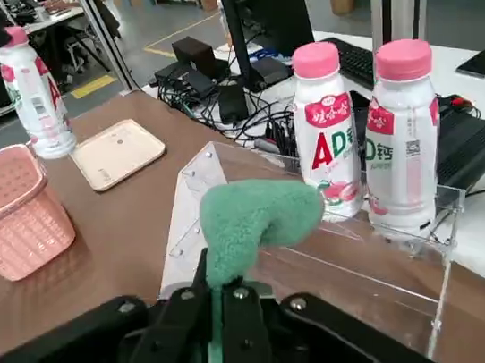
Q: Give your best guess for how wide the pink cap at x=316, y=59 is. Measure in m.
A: 0.039 metres
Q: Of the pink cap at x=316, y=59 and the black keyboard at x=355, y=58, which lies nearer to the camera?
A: The pink cap
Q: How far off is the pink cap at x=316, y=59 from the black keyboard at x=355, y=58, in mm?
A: 911 millimetres
